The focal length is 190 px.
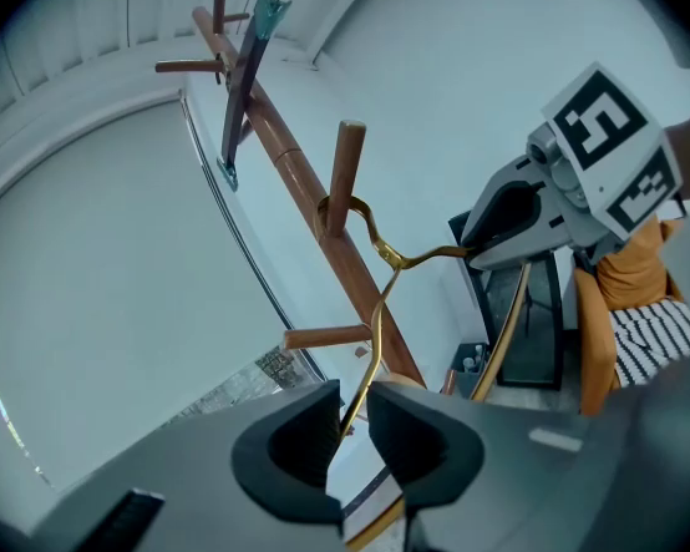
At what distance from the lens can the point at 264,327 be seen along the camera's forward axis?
2.596ft

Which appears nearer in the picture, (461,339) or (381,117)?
(381,117)

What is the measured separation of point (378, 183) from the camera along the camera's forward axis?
3.547ft

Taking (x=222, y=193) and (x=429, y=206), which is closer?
(x=222, y=193)

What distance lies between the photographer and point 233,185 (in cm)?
24.9

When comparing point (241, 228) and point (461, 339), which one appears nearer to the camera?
point (241, 228)

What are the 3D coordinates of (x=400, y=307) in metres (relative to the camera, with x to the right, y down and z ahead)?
(0.294, 0.164, 0.962)

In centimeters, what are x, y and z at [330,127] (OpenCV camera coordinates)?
(-8.7, -89.5, 98.1)

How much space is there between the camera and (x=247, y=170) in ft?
2.20

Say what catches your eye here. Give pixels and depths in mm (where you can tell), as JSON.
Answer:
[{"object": "upright peg", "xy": [345, 170], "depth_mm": 119}, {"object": "hanger", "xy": [376, 333]}]

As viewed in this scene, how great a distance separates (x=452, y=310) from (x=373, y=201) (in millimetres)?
956

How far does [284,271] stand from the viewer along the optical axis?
26.49 inches

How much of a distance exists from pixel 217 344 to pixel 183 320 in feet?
0.56

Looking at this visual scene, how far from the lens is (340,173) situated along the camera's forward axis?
0.399ft

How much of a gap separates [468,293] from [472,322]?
0.761ft

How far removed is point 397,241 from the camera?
1063 millimetres

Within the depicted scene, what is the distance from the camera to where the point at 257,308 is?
0.79 meters
